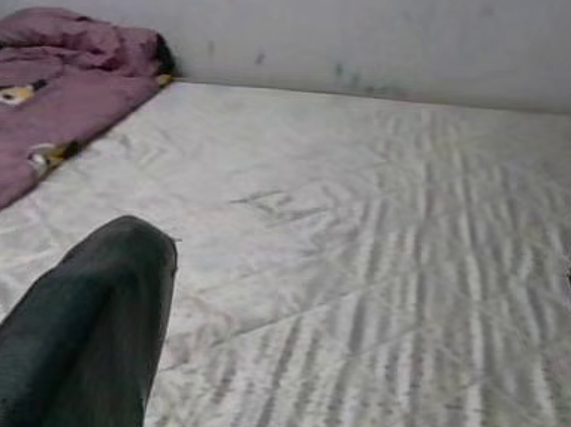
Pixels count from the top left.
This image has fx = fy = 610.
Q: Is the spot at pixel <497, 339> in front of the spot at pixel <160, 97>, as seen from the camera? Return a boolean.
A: True
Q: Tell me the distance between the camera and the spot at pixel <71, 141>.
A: 1.122 m
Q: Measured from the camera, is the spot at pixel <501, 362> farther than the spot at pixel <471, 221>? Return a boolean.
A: False
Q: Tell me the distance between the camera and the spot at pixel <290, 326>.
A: 0.702 m
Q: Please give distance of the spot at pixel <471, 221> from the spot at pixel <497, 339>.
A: 0.266 m
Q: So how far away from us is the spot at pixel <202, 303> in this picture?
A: 0.742 m
